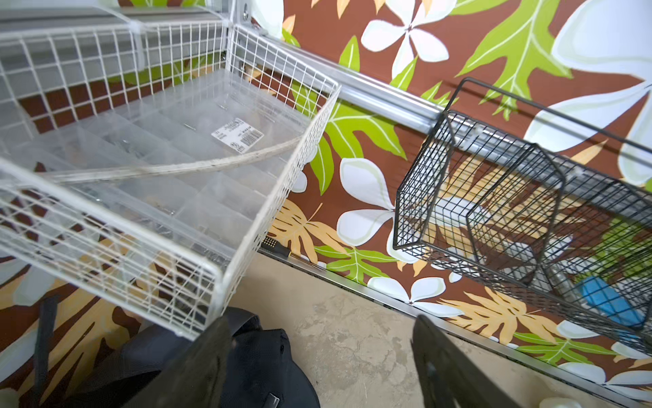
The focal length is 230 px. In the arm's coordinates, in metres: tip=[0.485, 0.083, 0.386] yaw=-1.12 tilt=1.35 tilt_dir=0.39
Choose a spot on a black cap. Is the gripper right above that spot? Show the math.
Black cap: at (274, 367)
Going straight down, the gripper lands: below the picture
Gap right in the picture ≈ 0.009 m
Gap up in the picture ≈ 0.062 m
Picture right, in the arm's axes = (cos(yaw), sin(yaw)) = (cos(-1.12), sin(-1.12)) = (0.436, -0.900)
Picture up, in the arm's axes = (-sin(yaw), cos(yaw)) = (0.900, 0.436)
Move = gap right · picture right + gap up · picture up = 0.009 · (0.436, -0.900) + 0.062 · (0.900, 0.436) = (0.060, 0.019) m
Goal = tip + move = (0.485, 0.083) + (0.060, 0.019) = (0.545, 0.102) m
Distance to move = √(0.060² + 0.019²) = 0.063 m
Lined up (within 0.02 m)? 0.063 ≥ 0.02, so no
